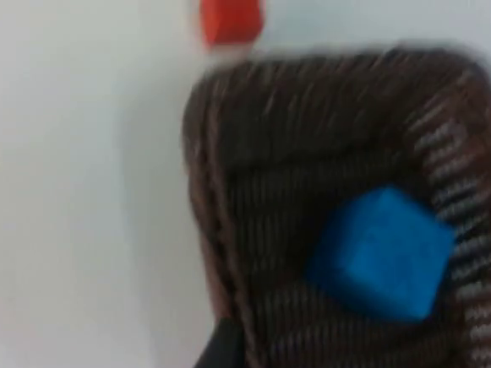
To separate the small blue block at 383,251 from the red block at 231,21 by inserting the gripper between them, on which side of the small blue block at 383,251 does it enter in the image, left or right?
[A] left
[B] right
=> [A]
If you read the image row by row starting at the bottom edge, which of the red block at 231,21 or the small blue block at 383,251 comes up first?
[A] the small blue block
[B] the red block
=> [A]
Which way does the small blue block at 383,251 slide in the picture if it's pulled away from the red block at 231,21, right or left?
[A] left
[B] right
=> [B]
